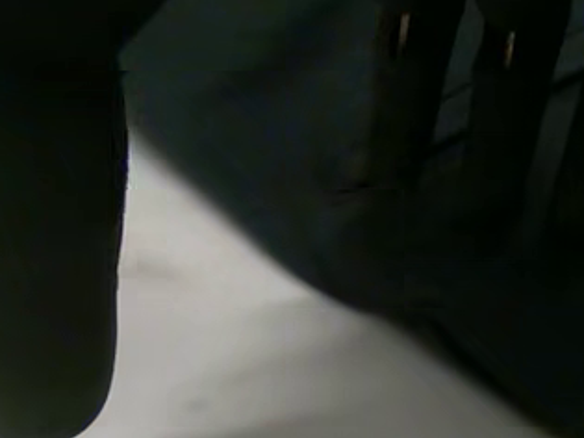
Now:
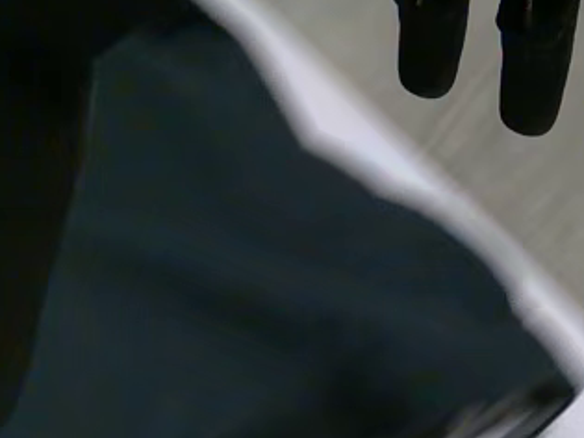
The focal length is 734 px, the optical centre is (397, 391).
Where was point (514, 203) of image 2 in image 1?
out of view
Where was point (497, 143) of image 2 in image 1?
out of view
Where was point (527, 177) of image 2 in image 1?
out of view
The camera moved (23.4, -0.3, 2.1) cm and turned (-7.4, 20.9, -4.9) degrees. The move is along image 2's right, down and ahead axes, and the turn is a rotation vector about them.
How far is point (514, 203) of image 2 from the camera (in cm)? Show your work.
In image 1: out of view, so can't triangulate
Depth by eye: about 62.4 cm
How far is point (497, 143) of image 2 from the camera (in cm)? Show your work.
In image 1: out of view, so can't triangulate
Depth by eye: about 61.6 cm
